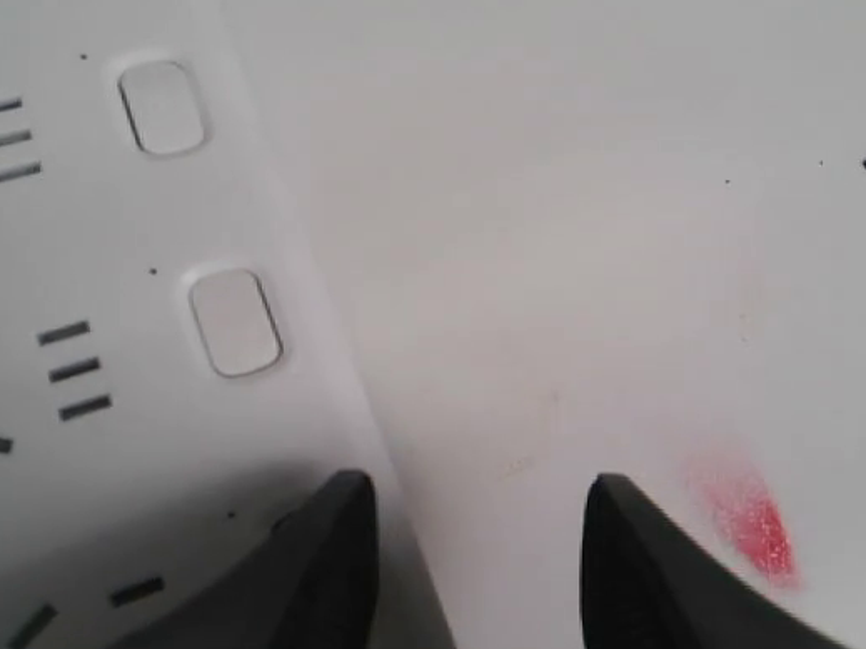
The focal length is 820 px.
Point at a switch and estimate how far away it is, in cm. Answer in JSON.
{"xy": [157, 89], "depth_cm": 14.5}
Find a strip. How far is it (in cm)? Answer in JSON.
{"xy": [42, 618], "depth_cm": 11.9}
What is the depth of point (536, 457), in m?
0.168
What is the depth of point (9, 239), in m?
0.133
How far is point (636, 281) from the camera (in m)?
0.183
